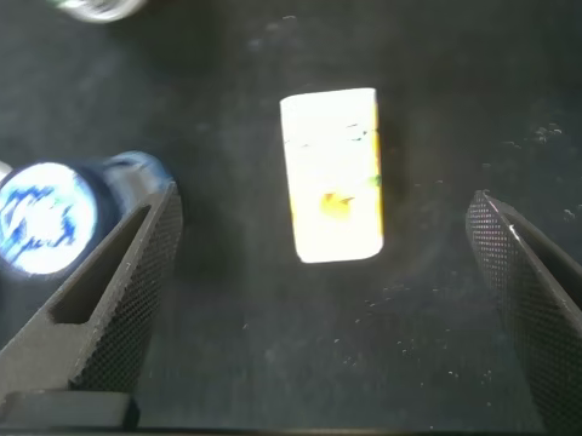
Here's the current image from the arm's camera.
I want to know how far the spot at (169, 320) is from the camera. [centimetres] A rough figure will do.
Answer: 25
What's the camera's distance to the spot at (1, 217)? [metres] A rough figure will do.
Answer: 0.16
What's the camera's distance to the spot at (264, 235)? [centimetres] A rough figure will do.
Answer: 23
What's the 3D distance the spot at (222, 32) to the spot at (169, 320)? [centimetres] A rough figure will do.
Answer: 17
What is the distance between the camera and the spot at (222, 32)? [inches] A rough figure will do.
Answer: 8
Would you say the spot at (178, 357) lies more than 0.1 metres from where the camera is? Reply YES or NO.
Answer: YES
